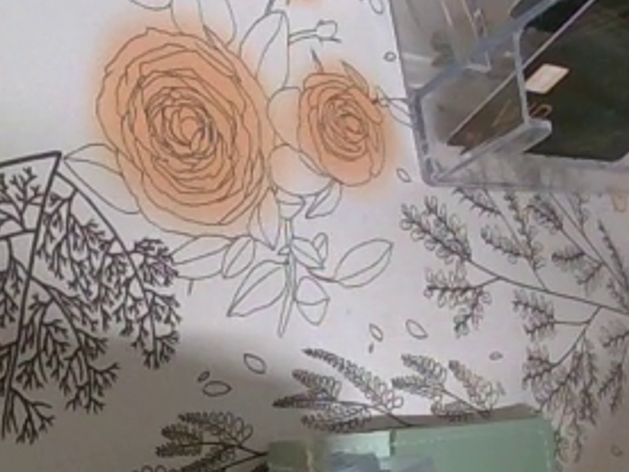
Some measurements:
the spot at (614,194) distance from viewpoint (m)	0.28
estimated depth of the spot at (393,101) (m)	0.21
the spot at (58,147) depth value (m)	0.15
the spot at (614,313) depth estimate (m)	0.26
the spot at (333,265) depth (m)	0.19
